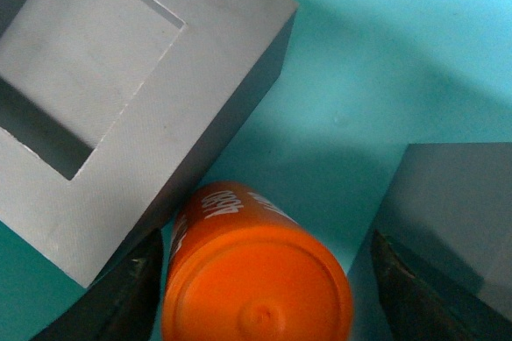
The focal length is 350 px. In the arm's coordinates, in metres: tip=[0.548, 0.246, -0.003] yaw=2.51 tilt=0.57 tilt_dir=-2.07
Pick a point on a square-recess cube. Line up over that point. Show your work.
Square-recess cube: pixel (83, 94)
Going straight down, the gripper lands at: (259, 237)
Gap right in the image ≈ -0.051 m
Gap up in the image ≈ 0.041 m
Image right, in the arm's axes = (cos(yaw), sin(yaw)) = (cos(2.51), sin(2.51)) = (-0.807, 0.590)
Image up, in the arm's axes = (-sin(yaw), cos(yaw)) = (-0.590, -0.807)
Move = gap right × image right + gap up × image up = -0.051 × (-0.807, 0.590) + 0.041 × (-0.590, -0.807) = (0.017, -0.063) m
Target = tip + move = (0.548, 0.246) + (0.017, -0.063) = (0.565, 0.183) m
Length of the move = √(0.017² + (-0.063)²) = 0.065 m
Lined up before the move (within 0.02 m)? 0.065 ≥ 0.02, so no
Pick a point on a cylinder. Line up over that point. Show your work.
Cylinder: pixel (253, 281)
Going straight down, the gripper lands at: (259, 237)
Gap right in the image ≈ -0.001 m
Gap up in the image ≈ -0.003 m
Image right, in the arm's axes = (cos(yaw), sin(yaw)) = (cos(2.51), sin(2.51)) = (-0.807, 0.590)
Image up, in the arm's axes = (-sin(yaw), cos(yaw)) = (-0.590, -0.807)
Move = gap right × image right + gap up × image up = -0.001 × (-0.807, 0.590) + (-0.003) × (-0.590, -0.807) = (0.003, 0.002) m
Target = tip + move = (0.548, 0.246) + (0.003, 0.002) = (0.551, 0.248) m
Length of the move = √(0.003² + 0.002²) = 0.004 m
Lined up before the move (within 0.02 m)? 0.004 < 0.02, so yes
